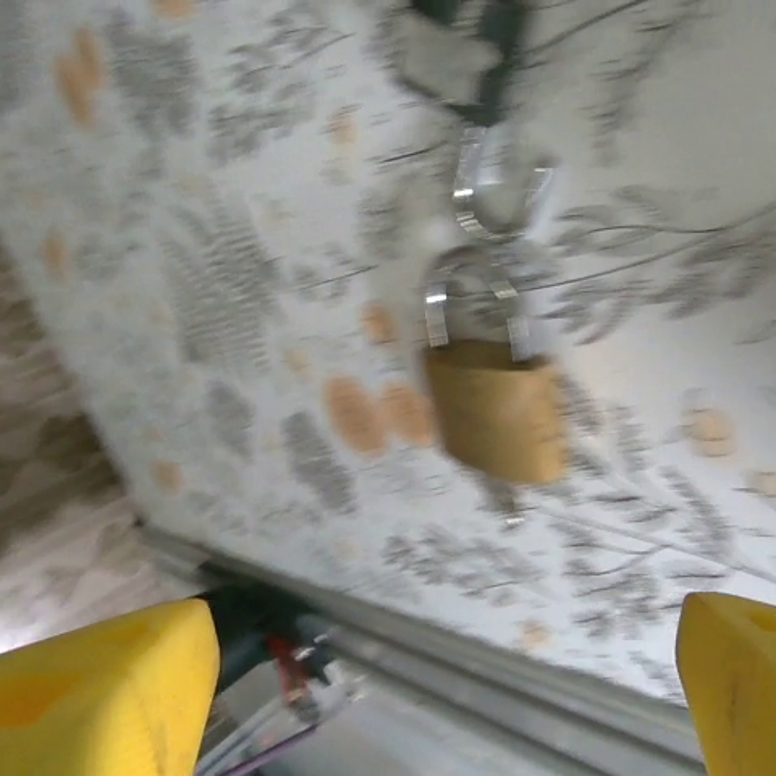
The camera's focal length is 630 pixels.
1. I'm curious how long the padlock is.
2.9 inches
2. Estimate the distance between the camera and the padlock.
7.3 inches
